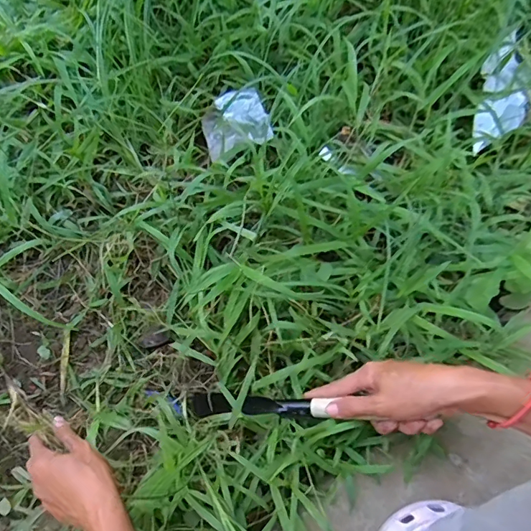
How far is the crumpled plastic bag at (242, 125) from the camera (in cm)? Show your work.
Endpoints: (204, 137), (264, 108)
Actual size ≈ 9.1 cm
Apparent size = √((264 - 204)² + (137 - 108)²) = 67 px
Focal length ≈ 450 px
Depth = focal length · actual size / apparent size = 450 · 9.1 / 67 = 61.1 cm
